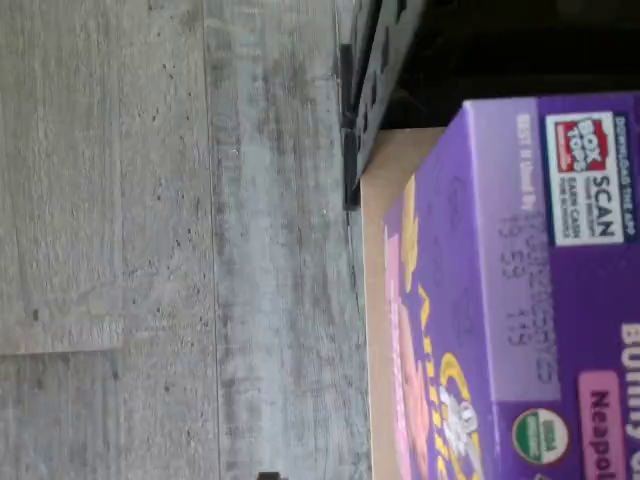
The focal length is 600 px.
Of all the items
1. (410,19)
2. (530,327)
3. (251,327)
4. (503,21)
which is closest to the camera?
(530,327)

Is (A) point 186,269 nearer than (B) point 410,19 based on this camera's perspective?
No

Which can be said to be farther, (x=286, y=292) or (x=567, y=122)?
(x=286, y=292)

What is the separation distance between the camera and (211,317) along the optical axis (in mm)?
380

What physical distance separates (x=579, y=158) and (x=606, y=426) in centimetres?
4.9

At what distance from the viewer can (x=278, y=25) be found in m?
0.40

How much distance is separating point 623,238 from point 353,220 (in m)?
0.28

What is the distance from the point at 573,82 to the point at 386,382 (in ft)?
0.55

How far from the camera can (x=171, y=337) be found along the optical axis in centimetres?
37.8

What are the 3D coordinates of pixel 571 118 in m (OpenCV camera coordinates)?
(0.046, -0.025, 0.114)

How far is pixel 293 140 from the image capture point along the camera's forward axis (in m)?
0.39

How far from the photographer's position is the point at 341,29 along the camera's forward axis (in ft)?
1.31

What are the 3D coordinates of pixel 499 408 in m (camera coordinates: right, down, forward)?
(0.032, 0.029, 0.112)

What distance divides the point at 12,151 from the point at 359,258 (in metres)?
0.23

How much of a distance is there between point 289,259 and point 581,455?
28.8 cm

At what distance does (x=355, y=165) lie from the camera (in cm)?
36.1

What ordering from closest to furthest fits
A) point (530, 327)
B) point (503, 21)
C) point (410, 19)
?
point (530, 327) < point (410, 19) < point (503, 21)

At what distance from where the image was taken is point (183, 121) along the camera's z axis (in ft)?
1.28

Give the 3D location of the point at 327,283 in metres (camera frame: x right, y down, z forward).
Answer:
(-0.001, 0.021, 0.386)

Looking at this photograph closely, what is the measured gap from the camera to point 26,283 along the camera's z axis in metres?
0.38

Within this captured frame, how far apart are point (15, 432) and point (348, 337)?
0.21 m

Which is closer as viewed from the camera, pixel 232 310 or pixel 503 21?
pixel 503 21

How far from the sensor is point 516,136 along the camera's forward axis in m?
0.11
